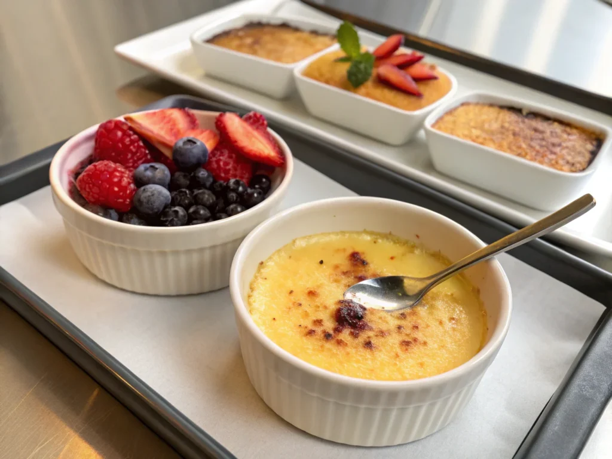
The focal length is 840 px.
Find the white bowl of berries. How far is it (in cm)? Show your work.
Location: (169, 195)
Endpoints: (64, 222), (291, 163)
Size in pixels = √((291 - 64)² + (222 - 163)²) = 235 px
Real size ≈ 10.1 cm
Depth = focal length · real size / size in pixels = 840 · 10.1 / 235 = 36.1 cm
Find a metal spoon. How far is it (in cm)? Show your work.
Location: (419, 286)
Endpoints: (348, 299), (593, 204)
Size in pixels = √((593 - 348)² + (299 - 204)²) = 263 px
Real size ≈ 10.4 cm
Depth = focal length · real size / size in pixels = 840 · 10.4 / 263 = 33.2 cm
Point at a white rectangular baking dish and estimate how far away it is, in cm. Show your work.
Location: (362, 108)
Endpoints: (297, 90), (422, 123)
Size in pixels = √((422 - 297)² + (123 - 90)²) = 129 px
Real size ≈ 7.2 cm
Depth = focal length · real size / size in pixels = 840 · 7.2 / 129 = 46.9 cm
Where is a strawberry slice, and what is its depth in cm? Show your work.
Location: (162, 126)
Endpoints: (131, 127), (198, 125)
Size in pixels = √((198 - 131)² + (127 - 125)²) = 67 px
Real size ≈ 3.1 cm
Depth = focal length · real size / size in pixels = 840 · 3.1 / 67 = 38.9 cm
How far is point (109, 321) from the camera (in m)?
0.351
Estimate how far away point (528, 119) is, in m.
0.453
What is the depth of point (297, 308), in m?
0.325
